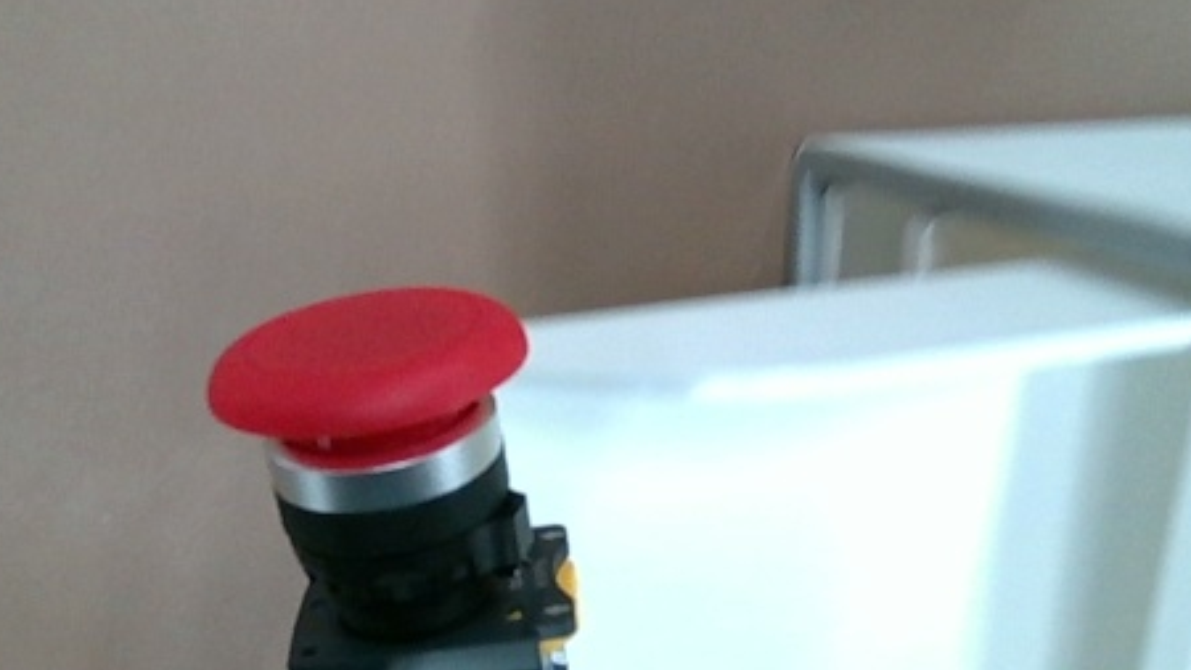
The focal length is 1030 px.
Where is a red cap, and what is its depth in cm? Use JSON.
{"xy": [371, 377], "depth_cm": 11.8}
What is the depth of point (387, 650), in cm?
12.8
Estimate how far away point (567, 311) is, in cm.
39.7
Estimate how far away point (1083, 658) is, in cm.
28.5
